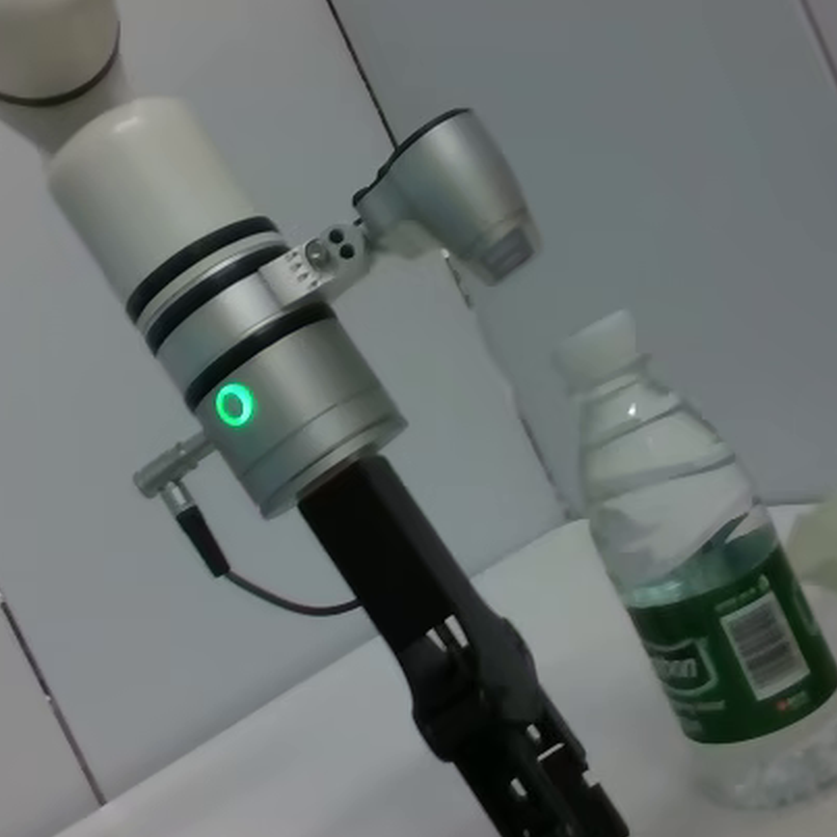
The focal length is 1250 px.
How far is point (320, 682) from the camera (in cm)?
85.5
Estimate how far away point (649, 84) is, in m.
0.71
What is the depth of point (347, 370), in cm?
39.8
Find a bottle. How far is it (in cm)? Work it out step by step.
Position in the image: (686, 536)
Opposite edges: (596, 324), (800, 799)
Size in the image = sqrt((800 - 596)^2 + (799 - 324)^2) = 517 px
Real size ≈ 17.5 cm
Depth = focal length * real size / size in the image = 1250 * 17.5 / 517 = 42.3 cm
